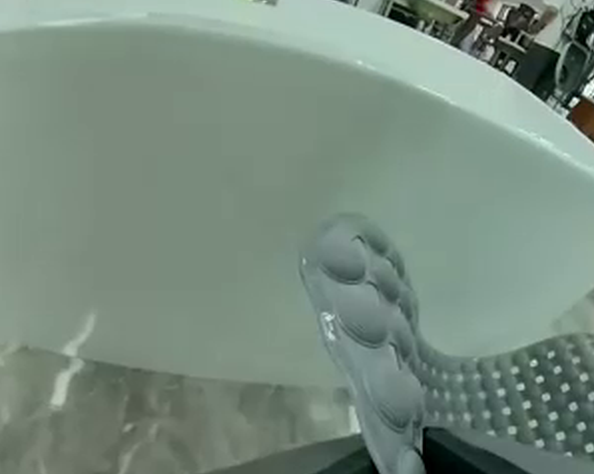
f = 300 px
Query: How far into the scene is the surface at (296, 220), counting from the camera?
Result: About 11.1 in.
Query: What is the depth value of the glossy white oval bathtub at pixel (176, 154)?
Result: Around 9.7 in.
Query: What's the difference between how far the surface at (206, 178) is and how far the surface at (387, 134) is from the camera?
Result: 1.9 in more distance.
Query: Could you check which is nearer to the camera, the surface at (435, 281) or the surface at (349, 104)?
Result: I'd say the surface at (349, 104).
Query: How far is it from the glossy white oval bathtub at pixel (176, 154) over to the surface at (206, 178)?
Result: I get 1.2 in.
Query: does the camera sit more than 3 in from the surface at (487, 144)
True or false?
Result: true
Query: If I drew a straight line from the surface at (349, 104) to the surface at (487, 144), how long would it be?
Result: 4.3 in
